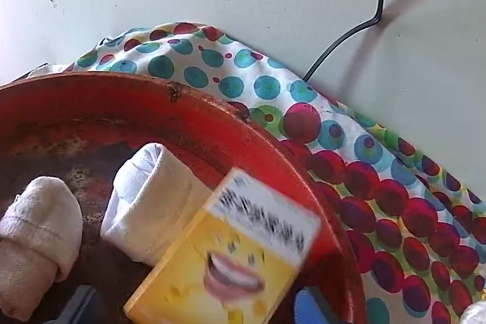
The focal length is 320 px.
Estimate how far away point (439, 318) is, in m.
0.174
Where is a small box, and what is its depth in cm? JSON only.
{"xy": [208, 298], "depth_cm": 13.8}
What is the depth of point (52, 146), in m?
0.223
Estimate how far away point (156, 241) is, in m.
0.158
